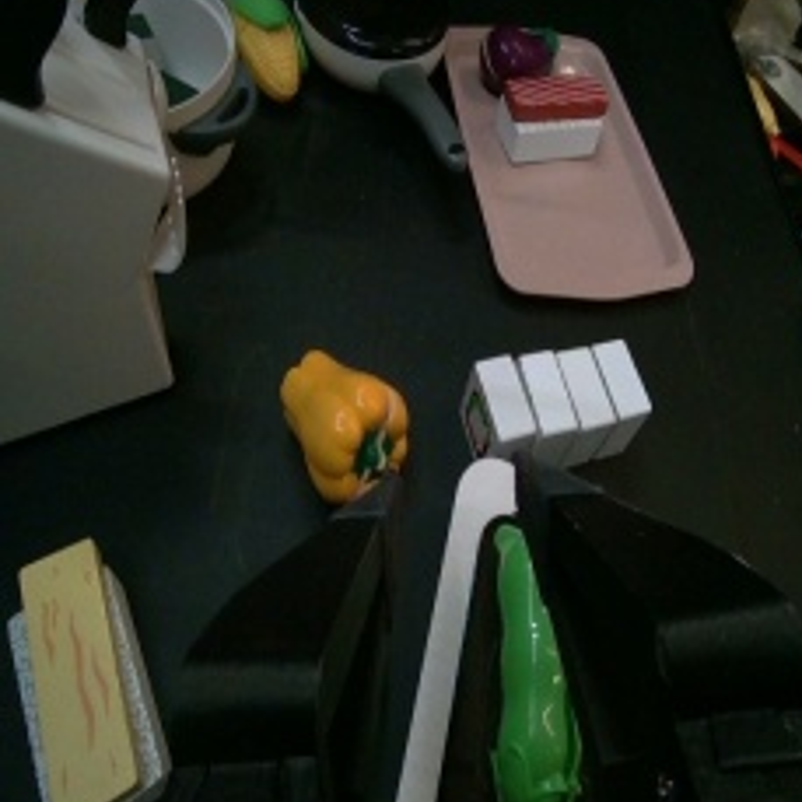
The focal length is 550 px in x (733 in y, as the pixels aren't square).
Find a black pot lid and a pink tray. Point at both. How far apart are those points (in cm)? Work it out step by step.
Black pot lid: pixel (408, 15), depth ≈ 38.0 cm
Pink tray: pixel (604, 225), depth ≈ 38.7 cm
Offset in the image plane ≈ 17.6 cm
Depth offset = 38.7 - 38.0 = 0.7 cm
Straight-line distance = √(offset in the image plane² + depth offset²) = √(17.6² + 0.7²) = 17.6 cm
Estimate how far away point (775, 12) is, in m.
2.337
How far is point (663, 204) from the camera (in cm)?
39.7
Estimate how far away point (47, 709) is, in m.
0.189
